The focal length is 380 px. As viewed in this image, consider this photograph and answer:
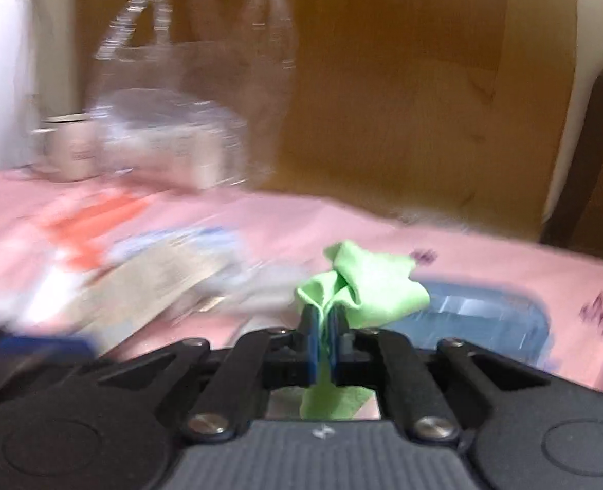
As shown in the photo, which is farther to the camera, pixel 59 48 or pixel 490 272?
pixel 59 48

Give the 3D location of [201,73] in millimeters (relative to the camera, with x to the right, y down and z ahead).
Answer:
(-138, -230, 466)

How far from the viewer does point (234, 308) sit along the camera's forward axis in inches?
10.42

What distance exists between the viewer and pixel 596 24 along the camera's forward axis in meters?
0.286

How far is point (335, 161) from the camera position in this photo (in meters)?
0.476

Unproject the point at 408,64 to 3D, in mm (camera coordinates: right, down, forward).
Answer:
(122, -206, 388)

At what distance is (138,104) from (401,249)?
36.3cm

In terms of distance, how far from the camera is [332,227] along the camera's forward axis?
1.297 ft

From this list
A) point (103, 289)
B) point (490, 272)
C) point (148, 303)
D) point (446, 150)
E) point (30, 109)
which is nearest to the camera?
point (148, 303)

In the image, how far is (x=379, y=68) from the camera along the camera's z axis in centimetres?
40.3

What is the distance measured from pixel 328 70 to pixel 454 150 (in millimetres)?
181

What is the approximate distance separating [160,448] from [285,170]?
0.468 meters

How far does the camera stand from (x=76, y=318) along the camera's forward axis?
227 mm

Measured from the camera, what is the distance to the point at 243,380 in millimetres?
73

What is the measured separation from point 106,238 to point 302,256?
0.187 meters

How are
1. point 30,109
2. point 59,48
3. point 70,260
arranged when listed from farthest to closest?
1. point 30,109
2. point 59,48
3. point 70,260

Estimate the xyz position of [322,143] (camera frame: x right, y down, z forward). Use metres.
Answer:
(0.026, -0.128, 0.471)

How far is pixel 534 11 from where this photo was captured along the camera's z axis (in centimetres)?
30.6

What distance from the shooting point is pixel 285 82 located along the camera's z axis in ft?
1.455

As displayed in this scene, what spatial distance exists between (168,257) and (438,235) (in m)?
0.289

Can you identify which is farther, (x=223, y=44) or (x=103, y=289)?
(x=223, y=44)

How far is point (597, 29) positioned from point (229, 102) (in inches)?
18.95

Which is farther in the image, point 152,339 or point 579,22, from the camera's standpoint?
point 579,22
